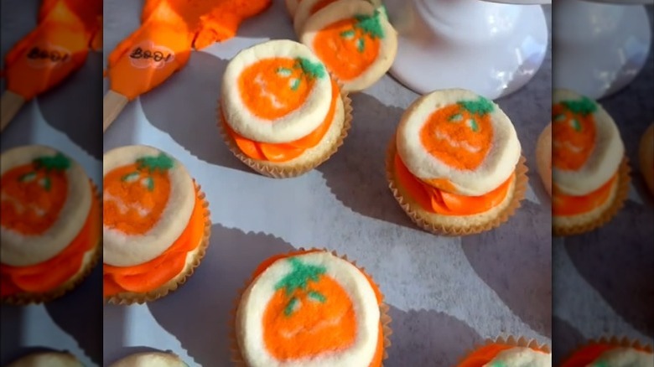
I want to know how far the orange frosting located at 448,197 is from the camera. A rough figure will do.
Approximately 47 centimeters
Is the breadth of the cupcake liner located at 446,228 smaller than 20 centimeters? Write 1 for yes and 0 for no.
1
